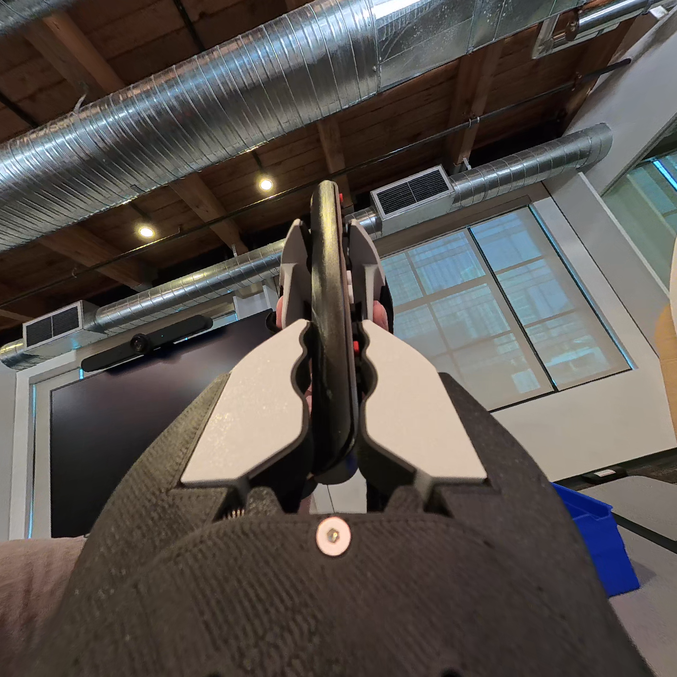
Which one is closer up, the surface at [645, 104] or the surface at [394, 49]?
The surface at [394, 49].
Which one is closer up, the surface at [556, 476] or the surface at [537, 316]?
The surface at [556, 476].
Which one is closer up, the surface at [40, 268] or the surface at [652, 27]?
The surface at [652, 27].
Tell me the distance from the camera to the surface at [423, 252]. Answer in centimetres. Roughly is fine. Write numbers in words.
Three hundred forty centimetres.
